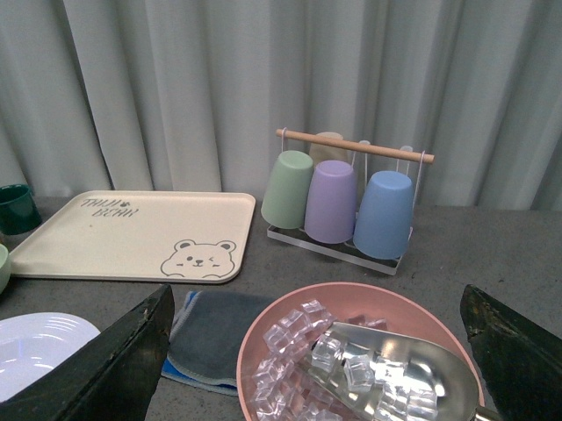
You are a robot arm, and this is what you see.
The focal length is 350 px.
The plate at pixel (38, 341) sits 41 centimeters from the camera.
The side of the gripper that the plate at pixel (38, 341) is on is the left.
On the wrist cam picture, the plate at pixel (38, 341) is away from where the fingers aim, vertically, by 27 centimeters down.
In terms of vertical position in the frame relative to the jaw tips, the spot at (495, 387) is further down.
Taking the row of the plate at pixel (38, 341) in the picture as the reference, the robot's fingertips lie above it.
